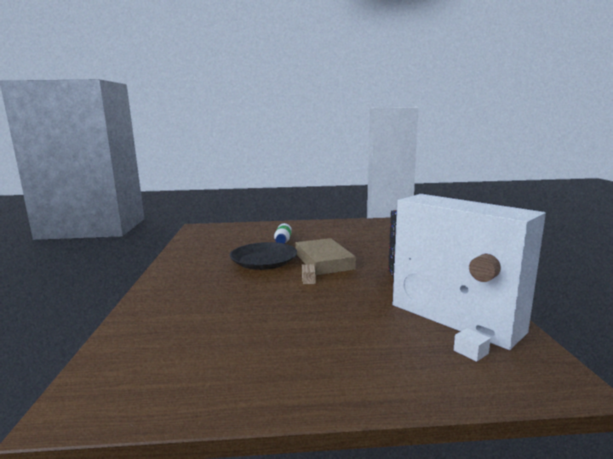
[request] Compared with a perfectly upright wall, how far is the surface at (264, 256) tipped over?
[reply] 90°
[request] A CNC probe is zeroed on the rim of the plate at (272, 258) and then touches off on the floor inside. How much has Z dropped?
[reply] 20 millimetres
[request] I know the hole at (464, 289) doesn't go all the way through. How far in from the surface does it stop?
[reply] 21 millimetres
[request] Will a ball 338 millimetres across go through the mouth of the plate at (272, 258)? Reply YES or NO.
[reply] NO
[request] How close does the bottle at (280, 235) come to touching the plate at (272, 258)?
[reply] 27 millimetres
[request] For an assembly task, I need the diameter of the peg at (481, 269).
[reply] 40 millimetres
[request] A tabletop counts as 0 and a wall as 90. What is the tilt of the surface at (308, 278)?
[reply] 90°
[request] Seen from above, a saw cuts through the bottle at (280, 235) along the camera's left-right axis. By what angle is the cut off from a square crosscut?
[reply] 5°
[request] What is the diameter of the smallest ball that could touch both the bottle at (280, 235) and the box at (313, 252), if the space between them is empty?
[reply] 68 millimetres
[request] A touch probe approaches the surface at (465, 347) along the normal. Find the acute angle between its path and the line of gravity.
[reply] 90°
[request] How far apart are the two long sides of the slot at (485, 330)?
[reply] 12 millimetres
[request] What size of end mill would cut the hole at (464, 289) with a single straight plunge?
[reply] 15 millimetres
